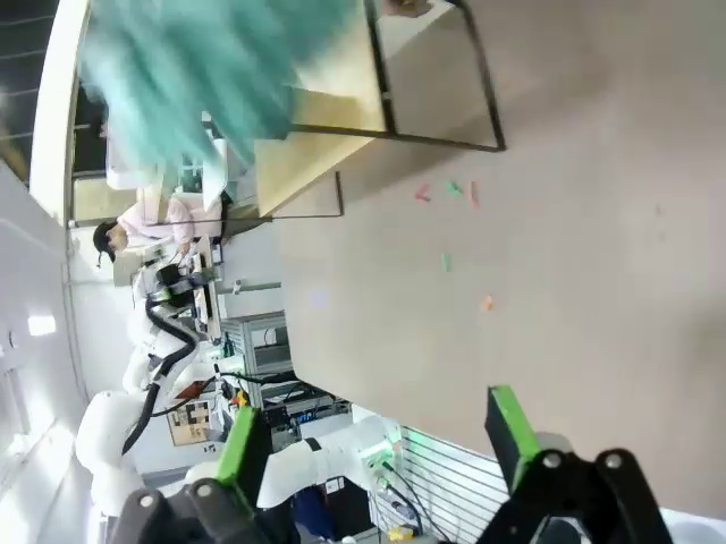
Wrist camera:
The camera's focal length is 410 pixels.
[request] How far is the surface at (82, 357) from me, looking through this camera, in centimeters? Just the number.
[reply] 471.0
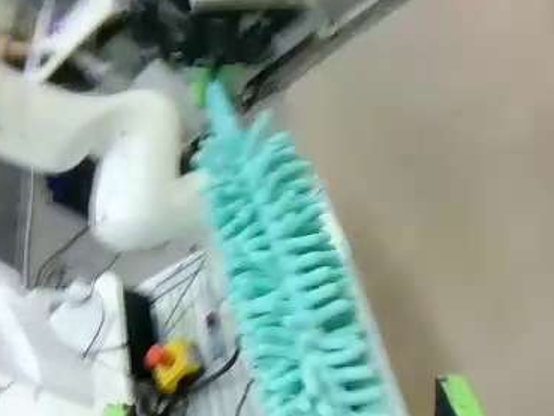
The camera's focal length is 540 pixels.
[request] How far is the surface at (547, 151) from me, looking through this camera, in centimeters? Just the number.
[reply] 61.1
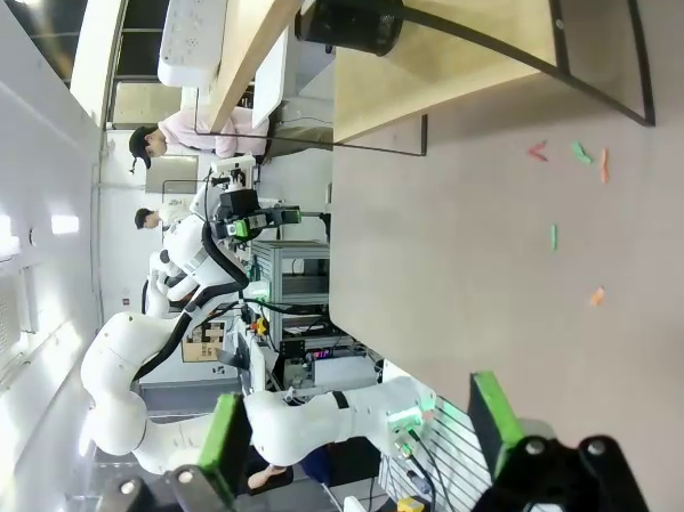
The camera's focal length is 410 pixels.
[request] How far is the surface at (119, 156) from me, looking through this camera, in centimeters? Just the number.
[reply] 489.3
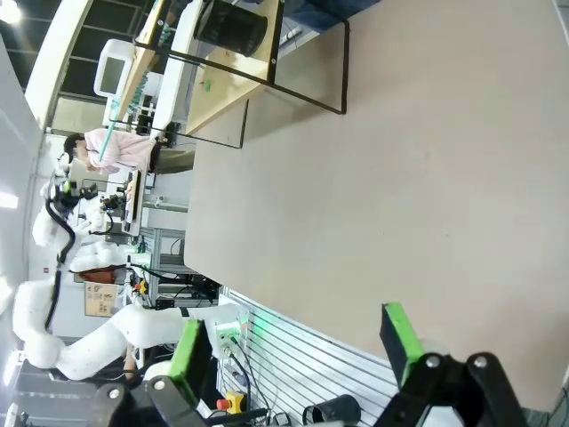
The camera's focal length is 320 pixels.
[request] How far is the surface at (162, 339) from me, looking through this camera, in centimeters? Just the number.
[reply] 88.3
